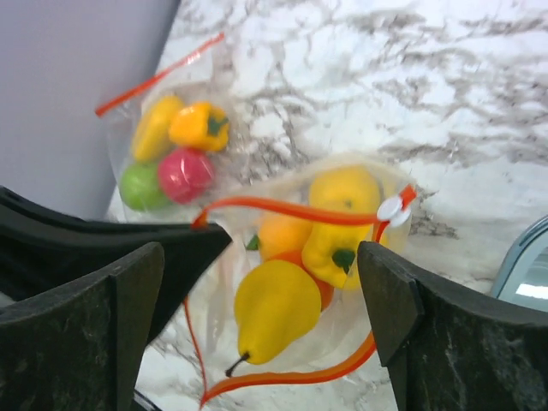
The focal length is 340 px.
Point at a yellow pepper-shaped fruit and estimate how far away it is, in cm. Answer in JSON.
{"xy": [199, 128], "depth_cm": 47.1}
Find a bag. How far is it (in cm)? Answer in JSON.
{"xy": [175, 139], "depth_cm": 49.3}
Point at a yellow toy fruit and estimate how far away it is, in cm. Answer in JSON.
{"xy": [278, 299], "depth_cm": 25.3}
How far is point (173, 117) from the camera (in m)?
0.50
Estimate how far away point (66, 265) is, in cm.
15.3
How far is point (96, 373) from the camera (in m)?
0.09
